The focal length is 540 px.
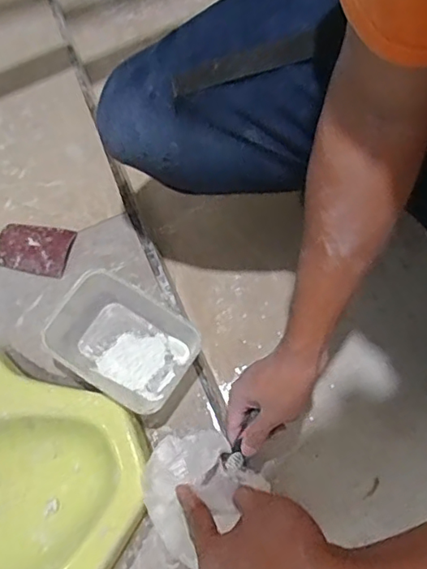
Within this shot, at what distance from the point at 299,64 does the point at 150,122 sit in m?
0.15

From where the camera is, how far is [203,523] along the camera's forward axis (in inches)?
16.69

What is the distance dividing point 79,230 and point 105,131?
20.8cm

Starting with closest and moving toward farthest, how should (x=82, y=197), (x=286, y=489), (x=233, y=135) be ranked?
(x=233, y=135), (x=286, y=489), (x=82, y=197)

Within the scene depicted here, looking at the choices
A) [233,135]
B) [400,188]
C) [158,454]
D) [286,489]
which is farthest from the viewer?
[286,489]

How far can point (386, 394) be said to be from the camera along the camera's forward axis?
2.386ft

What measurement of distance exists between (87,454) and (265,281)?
1.084 ft

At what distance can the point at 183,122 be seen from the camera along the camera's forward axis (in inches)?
20.60

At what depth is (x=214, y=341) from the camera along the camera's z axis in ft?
2.49

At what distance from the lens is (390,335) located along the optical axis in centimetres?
74.9

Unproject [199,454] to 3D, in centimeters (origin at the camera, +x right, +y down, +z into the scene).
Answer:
(-1.4, 17.3, 55.1)

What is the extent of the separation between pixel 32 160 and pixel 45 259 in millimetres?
167

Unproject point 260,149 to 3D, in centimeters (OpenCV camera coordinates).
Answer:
(4.6, -13.2, 52.4)

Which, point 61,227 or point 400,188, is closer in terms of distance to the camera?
point 400,188

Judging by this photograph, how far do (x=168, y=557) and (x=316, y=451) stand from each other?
0.747 ft

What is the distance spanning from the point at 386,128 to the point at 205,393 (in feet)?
1.30

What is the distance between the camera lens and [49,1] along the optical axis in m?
0.90

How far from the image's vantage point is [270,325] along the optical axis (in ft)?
2.51

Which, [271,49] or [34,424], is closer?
[271,49]

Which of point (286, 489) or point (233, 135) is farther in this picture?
point (286, 489)

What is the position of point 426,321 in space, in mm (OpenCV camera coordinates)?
(303, 52, 752)

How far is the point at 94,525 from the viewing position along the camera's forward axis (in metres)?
0.59

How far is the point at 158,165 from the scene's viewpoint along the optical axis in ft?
1.85
